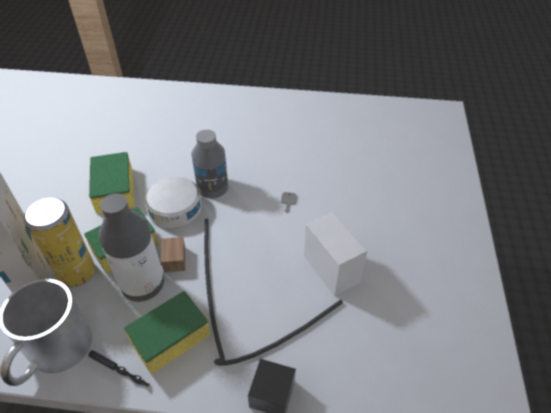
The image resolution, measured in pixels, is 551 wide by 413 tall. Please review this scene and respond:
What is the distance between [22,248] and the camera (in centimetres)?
61.4

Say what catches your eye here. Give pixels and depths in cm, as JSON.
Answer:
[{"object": "sponge", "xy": [110, 178], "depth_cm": 78.2}]

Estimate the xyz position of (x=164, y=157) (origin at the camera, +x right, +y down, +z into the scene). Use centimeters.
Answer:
(-19.5, -8.6, 87.4)

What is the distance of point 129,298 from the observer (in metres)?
0.679

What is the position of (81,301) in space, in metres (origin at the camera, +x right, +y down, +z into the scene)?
(-0.266, 0.130, 0.680)

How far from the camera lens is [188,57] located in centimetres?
229.7

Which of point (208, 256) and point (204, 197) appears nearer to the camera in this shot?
point (208, 256)

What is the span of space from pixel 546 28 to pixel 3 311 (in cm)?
271.8

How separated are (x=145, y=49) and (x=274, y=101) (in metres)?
1.583

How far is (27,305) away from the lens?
611 millimetres

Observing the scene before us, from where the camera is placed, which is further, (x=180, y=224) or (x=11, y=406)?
(x=11, y=406)

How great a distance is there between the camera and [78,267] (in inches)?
26.30

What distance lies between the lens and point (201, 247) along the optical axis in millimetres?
742

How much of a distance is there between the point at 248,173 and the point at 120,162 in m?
0.211

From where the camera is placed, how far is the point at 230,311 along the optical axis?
67.0 centimetres

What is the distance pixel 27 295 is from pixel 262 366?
29.7cm

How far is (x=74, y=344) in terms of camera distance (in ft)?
1.962
